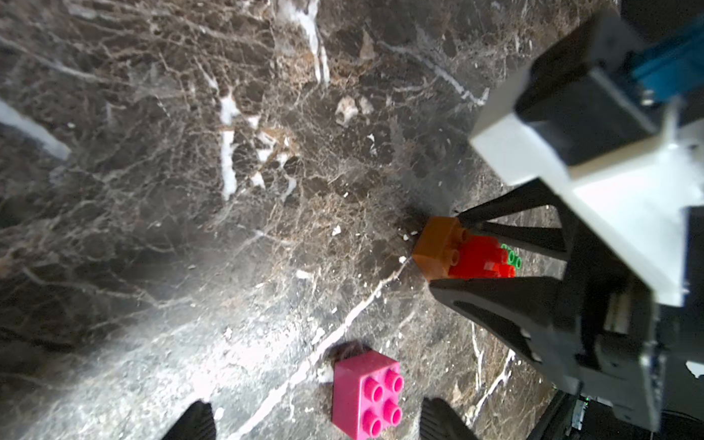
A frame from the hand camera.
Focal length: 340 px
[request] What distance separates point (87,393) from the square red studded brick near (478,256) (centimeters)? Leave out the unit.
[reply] 20.7
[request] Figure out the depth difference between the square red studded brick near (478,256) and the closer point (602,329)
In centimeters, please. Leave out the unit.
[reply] 7.8
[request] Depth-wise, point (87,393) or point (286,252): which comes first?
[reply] point (87,393)
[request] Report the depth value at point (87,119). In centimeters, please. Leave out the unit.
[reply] 9.9
